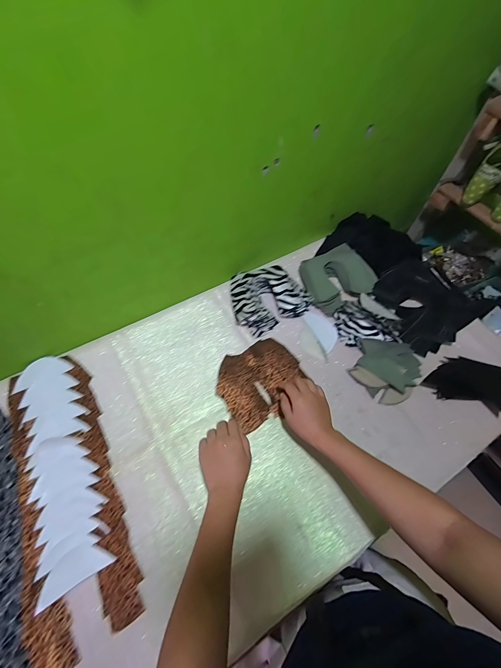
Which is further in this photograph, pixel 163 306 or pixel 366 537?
pixel 163 306

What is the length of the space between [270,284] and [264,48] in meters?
0.40

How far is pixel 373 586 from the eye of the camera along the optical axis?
1.354 ft

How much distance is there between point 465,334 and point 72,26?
0.86 metres

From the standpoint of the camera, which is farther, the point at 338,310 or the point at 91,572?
the point at 338,310

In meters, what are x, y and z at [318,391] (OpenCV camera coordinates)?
(0.123, 0.105, 0.535)

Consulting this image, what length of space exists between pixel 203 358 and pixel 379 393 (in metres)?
0.38

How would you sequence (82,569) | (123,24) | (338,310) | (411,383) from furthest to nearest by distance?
(338,310) > (411,383) > (82,569) > (123,24)

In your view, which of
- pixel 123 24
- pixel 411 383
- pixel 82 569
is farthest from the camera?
pixel 411 383

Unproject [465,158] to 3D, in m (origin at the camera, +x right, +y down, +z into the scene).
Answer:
(0.576, -0.469, 0.787)

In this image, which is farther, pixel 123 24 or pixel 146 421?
pixel 146 421

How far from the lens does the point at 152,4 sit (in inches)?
12.76

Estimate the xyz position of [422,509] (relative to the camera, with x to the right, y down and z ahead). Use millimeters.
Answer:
(207, 212, 354)

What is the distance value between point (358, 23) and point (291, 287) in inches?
17.24

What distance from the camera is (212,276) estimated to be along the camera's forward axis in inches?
27.98

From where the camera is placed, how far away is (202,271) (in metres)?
0.69

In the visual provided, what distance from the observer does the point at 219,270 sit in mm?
707

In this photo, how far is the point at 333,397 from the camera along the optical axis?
2.049 ft

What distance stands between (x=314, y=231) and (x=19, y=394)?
76.5 centimetres

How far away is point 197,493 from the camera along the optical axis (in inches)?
20.25

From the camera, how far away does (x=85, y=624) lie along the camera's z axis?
427 millimetres

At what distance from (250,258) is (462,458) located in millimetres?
625

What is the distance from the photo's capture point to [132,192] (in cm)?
47.7
